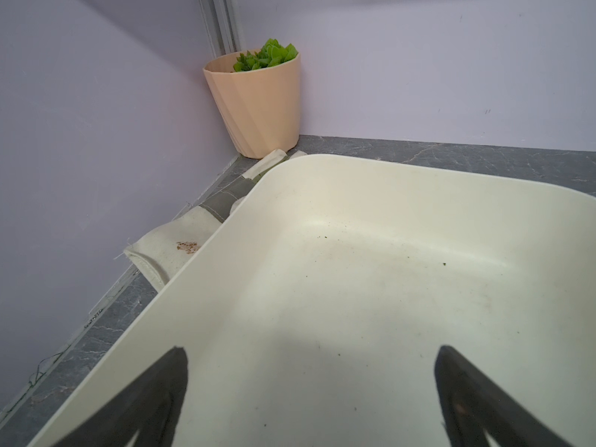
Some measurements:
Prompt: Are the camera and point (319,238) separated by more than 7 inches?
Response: Yes.

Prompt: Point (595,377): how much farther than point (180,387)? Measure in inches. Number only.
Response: 2.4

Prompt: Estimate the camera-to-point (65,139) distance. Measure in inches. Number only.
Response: 9.6

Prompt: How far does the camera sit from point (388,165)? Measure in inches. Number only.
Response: 8.3

